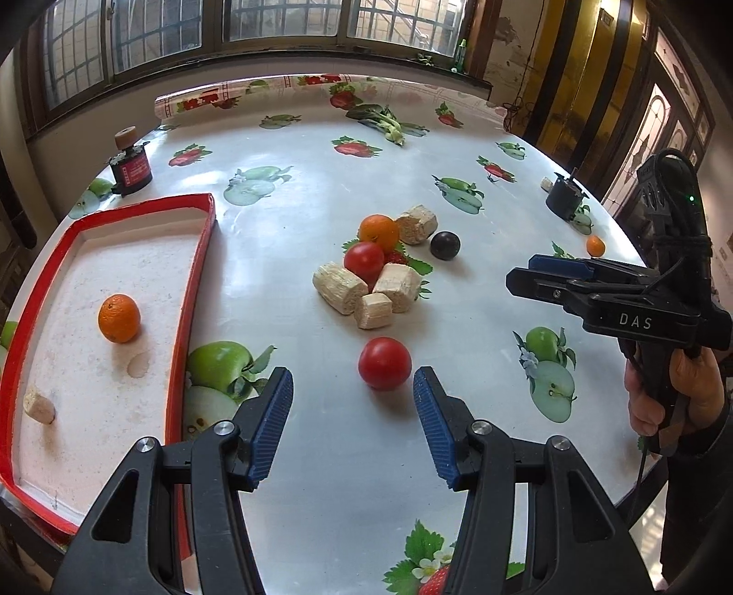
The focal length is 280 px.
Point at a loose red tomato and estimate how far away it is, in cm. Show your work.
Position in the image: (385, 363)
Endpoints: (358, 364), (412, 364)
Apparent size = 412 − 358 = 54 px
True size ≈ 3.3 cm
Distance = focal length × true size ÷ apparent size = 280 × 3.3 ÷ 54 = 17.1 cm
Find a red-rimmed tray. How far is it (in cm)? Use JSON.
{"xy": [190, 291], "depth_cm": 17.5}
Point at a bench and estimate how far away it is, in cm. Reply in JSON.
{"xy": [458, 182], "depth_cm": 36.7}
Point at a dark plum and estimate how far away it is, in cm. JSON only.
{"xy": [444, 246], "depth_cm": 24.7}
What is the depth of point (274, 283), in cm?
21.8
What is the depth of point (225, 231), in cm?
24.9
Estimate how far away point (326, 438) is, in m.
0.153
